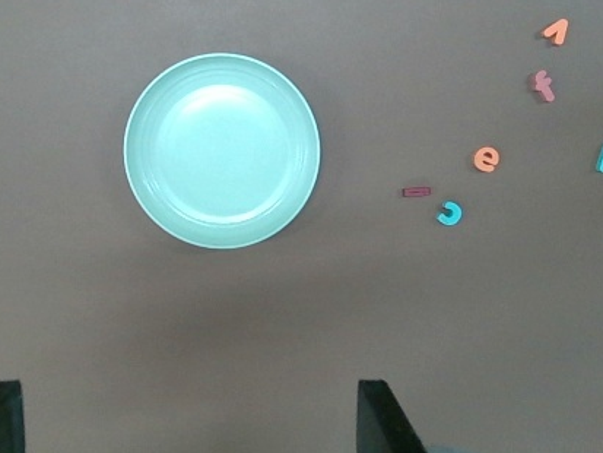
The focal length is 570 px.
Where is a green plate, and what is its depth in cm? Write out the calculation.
Pixel: (221, 146)
Opposite edges: (124, 150), (319, 150)
Apparent size = 319 - 124 = 195 px
True size ≈ 19.6 cm
Depth = focal length * true size / apparent size = 570 * 19.6 / 195 = 57.3 cm
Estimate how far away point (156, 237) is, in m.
0.606
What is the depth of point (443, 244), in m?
0.602
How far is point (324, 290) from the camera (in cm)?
61.1
